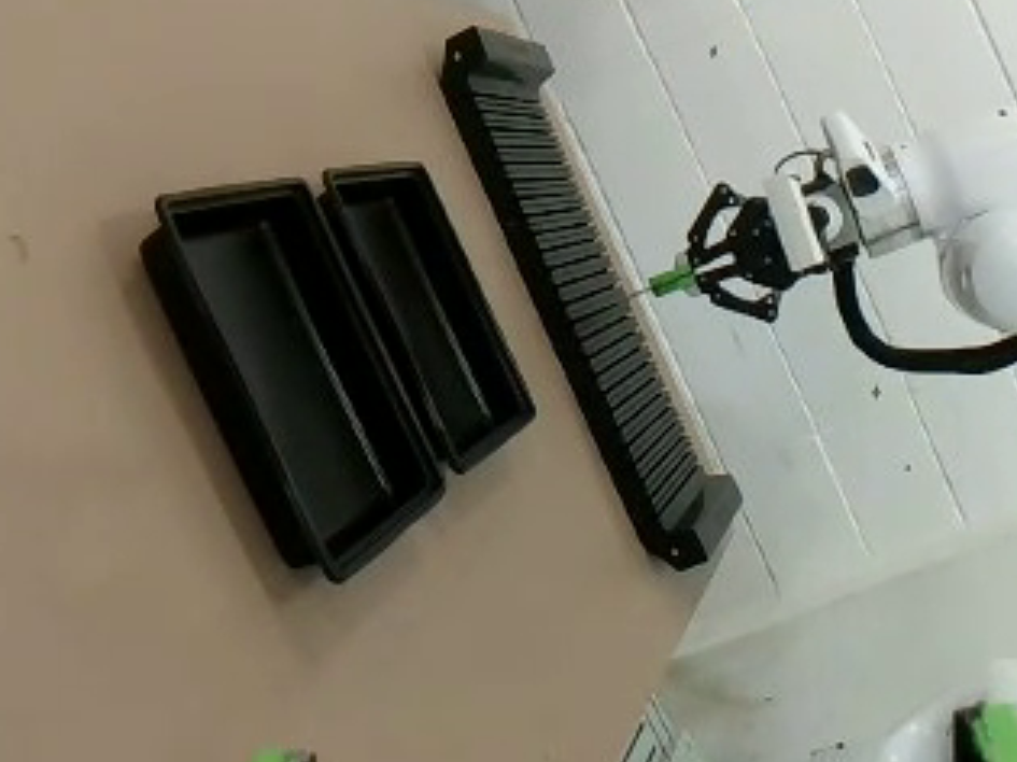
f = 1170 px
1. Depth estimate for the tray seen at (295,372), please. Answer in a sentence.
In camera coordinates, the tray seen at (295,372) has a depth of 57.3 centimeters.
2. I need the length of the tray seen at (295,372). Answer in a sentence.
Based on the photo, the length of the tray seen at (295,372) is estimated at 18.8 centimeters.
